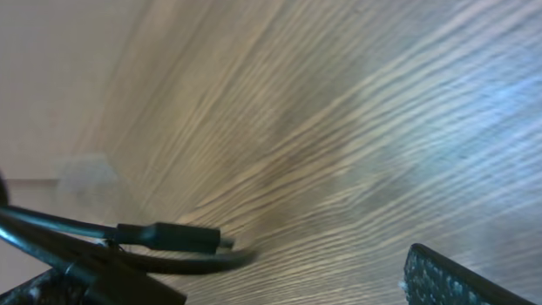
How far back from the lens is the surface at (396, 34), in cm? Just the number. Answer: 19.7
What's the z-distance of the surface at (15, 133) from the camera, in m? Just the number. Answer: 0.659
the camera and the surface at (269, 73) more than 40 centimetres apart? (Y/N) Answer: N.
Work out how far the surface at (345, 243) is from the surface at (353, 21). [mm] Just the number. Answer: 171
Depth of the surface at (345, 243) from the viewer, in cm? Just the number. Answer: 21.5
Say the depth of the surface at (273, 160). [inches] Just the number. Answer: 10.6
